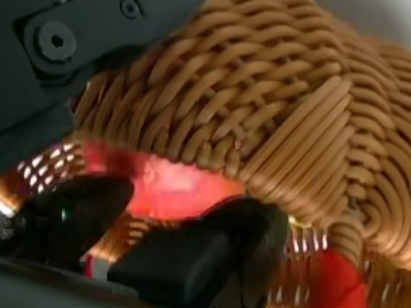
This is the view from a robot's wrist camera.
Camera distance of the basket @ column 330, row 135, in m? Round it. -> 0.14 m
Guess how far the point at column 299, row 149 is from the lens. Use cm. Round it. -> 14 cm
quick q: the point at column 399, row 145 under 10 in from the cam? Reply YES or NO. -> YES
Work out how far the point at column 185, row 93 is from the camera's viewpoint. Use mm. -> 149 mm
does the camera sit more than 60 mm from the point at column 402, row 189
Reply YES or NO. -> YES
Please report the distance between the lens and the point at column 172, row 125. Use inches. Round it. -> 6 in
